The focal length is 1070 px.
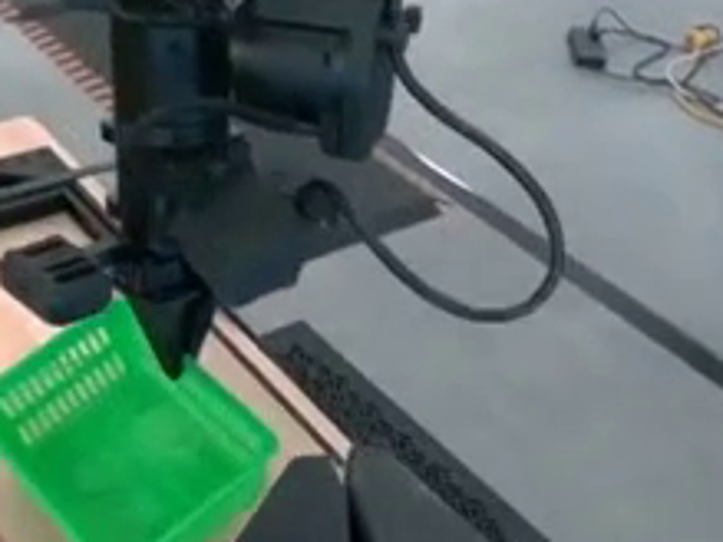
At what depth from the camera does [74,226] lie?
91.1cm

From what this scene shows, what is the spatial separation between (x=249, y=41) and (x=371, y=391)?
2.508ft

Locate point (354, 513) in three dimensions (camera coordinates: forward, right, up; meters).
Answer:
(0.090, -0.001, -0.021)

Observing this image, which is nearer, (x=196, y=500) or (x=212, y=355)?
(x=196, y=500)

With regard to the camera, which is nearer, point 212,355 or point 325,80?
point 325,80

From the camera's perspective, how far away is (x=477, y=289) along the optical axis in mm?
2403

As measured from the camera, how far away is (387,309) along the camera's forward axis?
2.309m

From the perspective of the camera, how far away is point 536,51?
3.469 meters

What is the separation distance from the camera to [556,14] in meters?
3.725

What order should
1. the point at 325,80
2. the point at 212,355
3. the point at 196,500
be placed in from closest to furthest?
the point at 325,80
the point at 196,500
the point at 212,355

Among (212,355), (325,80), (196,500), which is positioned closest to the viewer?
(325,80)

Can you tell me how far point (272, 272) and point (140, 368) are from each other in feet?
0.525

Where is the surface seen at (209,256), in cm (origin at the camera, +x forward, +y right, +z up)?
(51.0, -7.4, 0.7)

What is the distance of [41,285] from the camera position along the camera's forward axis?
49.4 cm

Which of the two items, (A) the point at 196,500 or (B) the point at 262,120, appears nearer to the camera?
(B) the point at 262,120

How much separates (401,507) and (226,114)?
16.37 inches

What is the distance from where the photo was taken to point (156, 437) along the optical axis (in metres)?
0.625

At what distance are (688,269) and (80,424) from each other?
2124mm

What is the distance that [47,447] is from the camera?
0.614 m

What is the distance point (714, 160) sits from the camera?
2.994m

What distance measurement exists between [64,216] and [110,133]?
42.4cm

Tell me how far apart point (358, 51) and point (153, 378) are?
260 mm

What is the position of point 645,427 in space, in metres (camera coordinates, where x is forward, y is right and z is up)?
(2.080, 0.523, -0.298)
